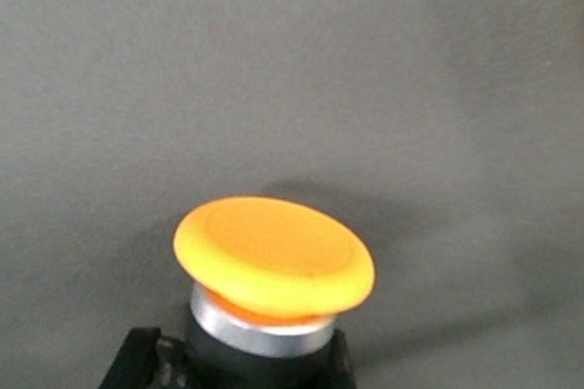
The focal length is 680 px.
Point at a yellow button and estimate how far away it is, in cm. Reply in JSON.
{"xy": [273, 257], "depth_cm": 13.5}
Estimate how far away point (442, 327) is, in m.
0.174
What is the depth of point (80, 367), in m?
0.175
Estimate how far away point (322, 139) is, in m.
0.161
